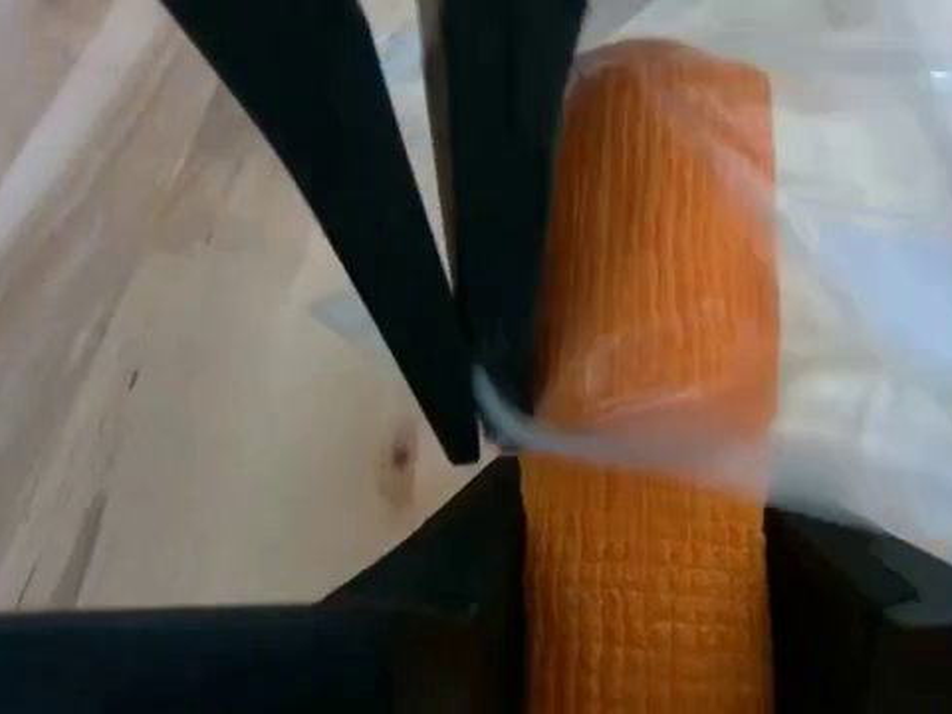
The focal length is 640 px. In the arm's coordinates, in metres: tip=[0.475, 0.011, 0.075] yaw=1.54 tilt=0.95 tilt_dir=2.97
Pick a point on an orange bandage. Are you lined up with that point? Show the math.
Orange bandage: pixel (655, 298)
Spot straight below the gripper: (631, 469)
Gap right in the picture ≈ -0.007 m, after correcting for the viewing angle (in raw pixels, the point is right of the landing spot)
Gap up in the picture ≈ 0.006 m
Picture right, in the arm's axes = (cos(yaw), sin(yaw)) = (cos(1.54), sin(1.54)) = (0.031, 1.000)
Picture up, in the arm's axes = (-sin(yaw), cos(yaw)) = (-1.000, 0.031)
Move = gap right × picture right + gap up × picture up = -0.007 × (0.031, 1.000) + 0.006 × (-1.000, 0.031) = (-0.006, -0.007) m
Target = tip + move = (0.475, 0.011) + (-0.006, -0.007) = (0.469, 0.004) m
Distance to move = √((-0.006)² + (-0.007)²) = 0.009 m
Lined up (within 0.02 m)? 0.009 < 0.02, so yes
